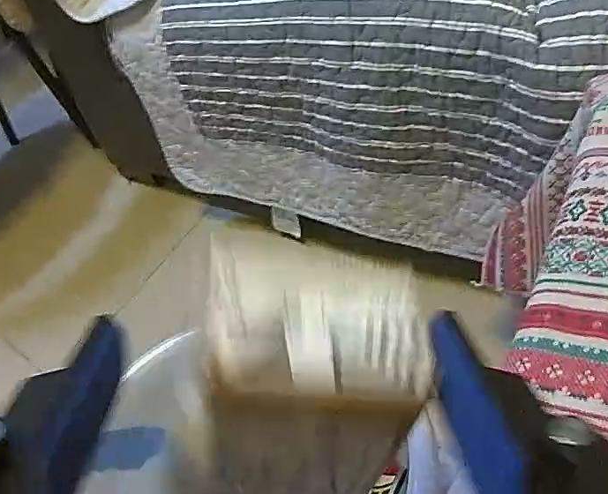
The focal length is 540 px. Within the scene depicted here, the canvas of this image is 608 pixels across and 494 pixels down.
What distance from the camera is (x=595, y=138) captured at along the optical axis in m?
0.290

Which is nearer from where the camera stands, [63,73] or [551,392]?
[551,392]

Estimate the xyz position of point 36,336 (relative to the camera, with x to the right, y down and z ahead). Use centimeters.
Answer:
(-42.1, 15.1, 78.6)

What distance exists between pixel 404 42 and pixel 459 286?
1.020 ft

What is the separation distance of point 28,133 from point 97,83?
706 mm

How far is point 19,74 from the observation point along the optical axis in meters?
1.737

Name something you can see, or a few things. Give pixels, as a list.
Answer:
- blurred white carton [311,329]

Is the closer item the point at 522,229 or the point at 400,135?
the point at 522,229

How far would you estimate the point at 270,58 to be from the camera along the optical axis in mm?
528

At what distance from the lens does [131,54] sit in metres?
0.642

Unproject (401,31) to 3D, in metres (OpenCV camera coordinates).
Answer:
(0.084, -0.180, 0.429)

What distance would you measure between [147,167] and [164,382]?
0.666m

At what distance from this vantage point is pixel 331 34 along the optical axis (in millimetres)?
471

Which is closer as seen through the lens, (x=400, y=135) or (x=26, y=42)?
(x=400, y=135)

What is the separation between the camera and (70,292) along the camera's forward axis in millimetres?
836

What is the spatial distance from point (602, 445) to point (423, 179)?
1.534 feet

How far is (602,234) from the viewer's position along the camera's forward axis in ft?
0.805

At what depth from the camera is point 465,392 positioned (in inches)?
3.80
